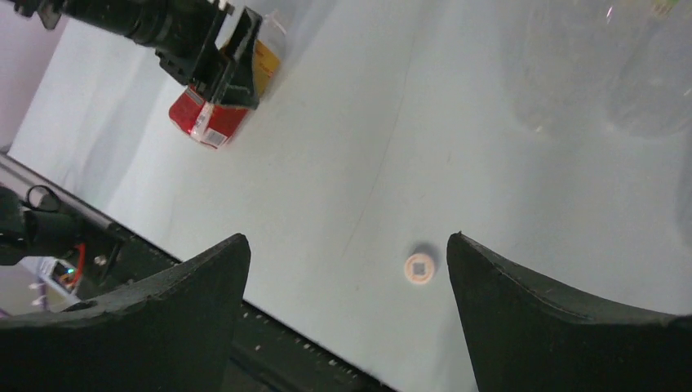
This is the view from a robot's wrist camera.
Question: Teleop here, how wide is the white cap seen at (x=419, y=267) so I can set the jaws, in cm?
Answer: 3.0 cm.

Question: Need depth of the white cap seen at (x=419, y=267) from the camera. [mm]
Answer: 343 mm.

